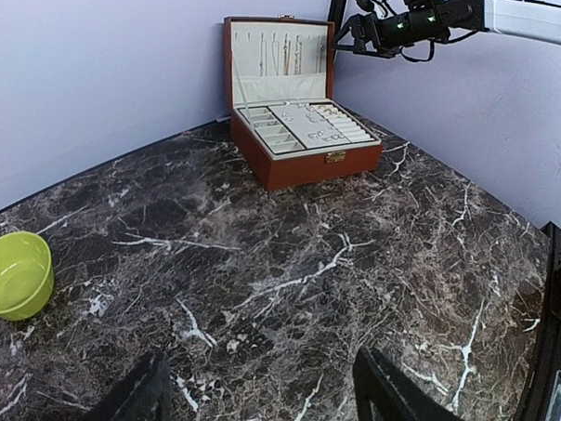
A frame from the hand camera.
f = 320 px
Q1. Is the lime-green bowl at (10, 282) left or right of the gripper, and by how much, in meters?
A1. Left: 0.306 meters.

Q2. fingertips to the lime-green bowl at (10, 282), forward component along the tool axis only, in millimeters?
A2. 171 millimeters.

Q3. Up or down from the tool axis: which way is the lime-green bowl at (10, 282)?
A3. Down.

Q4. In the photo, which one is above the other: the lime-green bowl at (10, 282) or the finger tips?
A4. The lime-green bowl at (10, 282).

